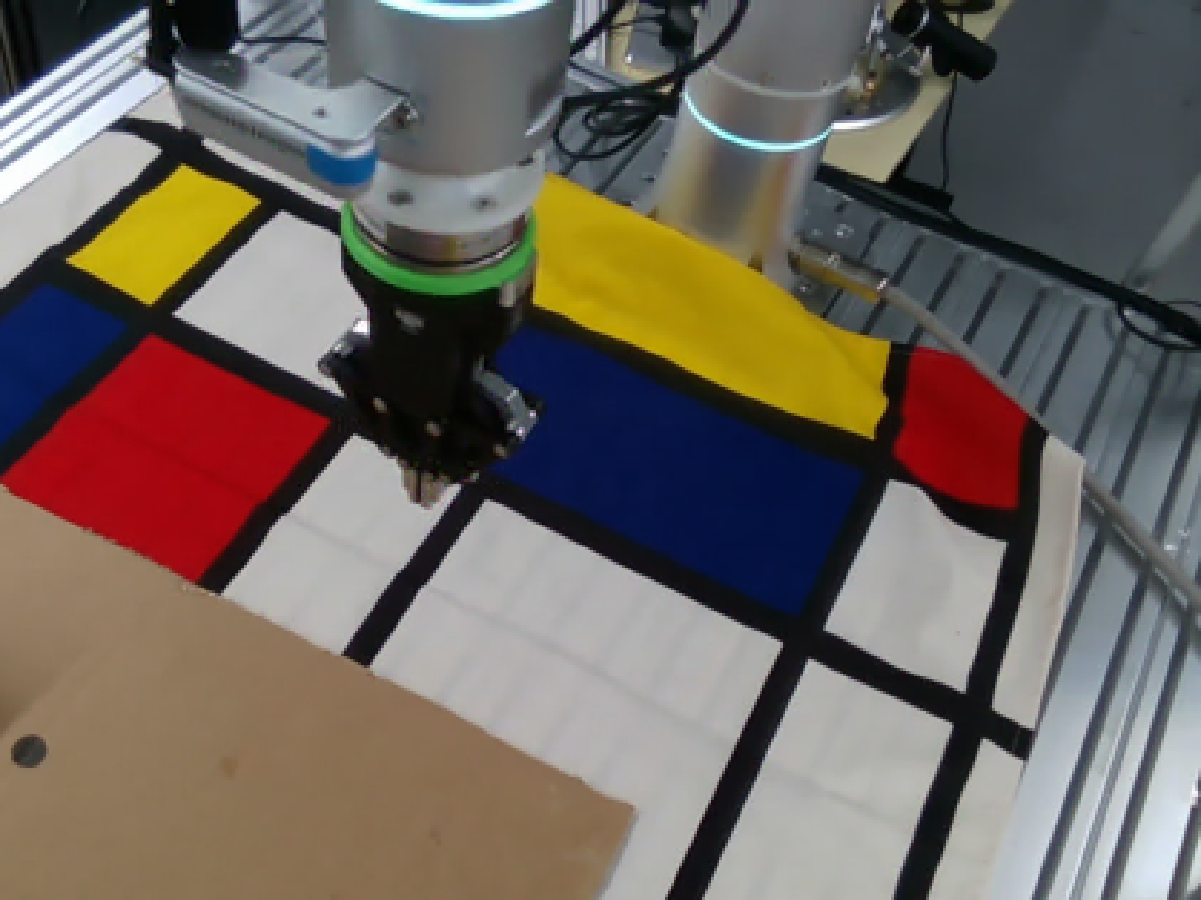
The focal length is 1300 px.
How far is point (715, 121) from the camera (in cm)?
101.9
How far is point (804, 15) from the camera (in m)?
0.928
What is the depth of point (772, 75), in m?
0.966
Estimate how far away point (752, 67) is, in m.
0.968
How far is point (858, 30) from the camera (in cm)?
95.1
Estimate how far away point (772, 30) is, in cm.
94.2
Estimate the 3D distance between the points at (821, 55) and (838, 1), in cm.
4.3
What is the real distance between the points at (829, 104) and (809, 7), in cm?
9.4
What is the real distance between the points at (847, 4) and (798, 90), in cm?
7.2
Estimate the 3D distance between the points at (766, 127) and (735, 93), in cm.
3.6
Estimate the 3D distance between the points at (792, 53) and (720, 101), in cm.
7.2
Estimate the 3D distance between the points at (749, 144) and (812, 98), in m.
0.059
